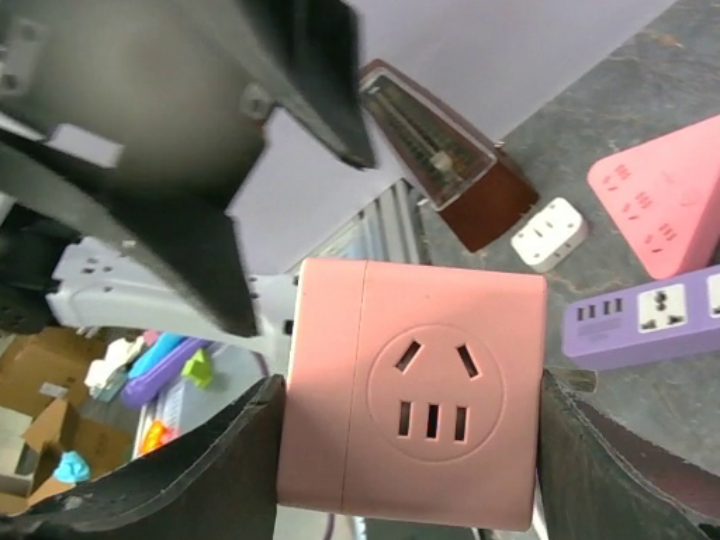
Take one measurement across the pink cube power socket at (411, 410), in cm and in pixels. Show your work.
Real size ≈ 5.6 cm
Edge pixels: (402, 519), (424, 267)
Apparent size = √((424 - 402)² + (519 - 267)²) = 253 px
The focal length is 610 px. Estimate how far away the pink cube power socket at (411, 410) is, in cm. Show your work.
Depth = focal length × real size / apparent size = 610 × 5.6 / 253 = 13.5 cm
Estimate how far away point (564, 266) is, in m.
0.549
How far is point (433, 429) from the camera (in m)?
0.134
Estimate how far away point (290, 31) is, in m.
0.198
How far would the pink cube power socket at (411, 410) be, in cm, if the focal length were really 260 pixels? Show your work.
Depth = focal length × real size / apparent size = 260 × 5.6 / 253 = 5.8 cm
